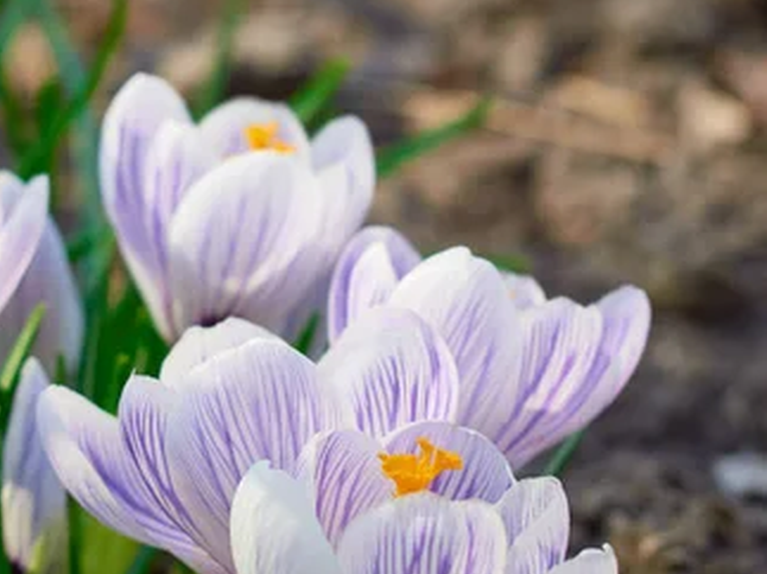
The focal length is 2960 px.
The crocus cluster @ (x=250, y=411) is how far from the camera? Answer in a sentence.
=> From where the picture was taken, the crocus cluster @ (x=250, y=411) is about 16.1 in away.
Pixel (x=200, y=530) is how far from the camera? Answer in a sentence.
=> From where the picture was taken, pixel (x=200, y=530) is about 16.3 in away.
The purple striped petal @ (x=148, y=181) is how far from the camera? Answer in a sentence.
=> From where the picture was taken, the purple striped petal @ (x=148, y=181) is about 19.7 in away.
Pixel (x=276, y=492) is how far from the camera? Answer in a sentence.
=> From where the picture was taken, pixel (x=276, y=492) is about 15.3 in away.
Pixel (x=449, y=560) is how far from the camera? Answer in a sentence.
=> From where the picture was taken, pixel (x=449, y=560) is about 15.4 in away.
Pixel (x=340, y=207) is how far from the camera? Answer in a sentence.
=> From where the picture was taken, pixel (x=340, y=207) is about 19.3 in away.
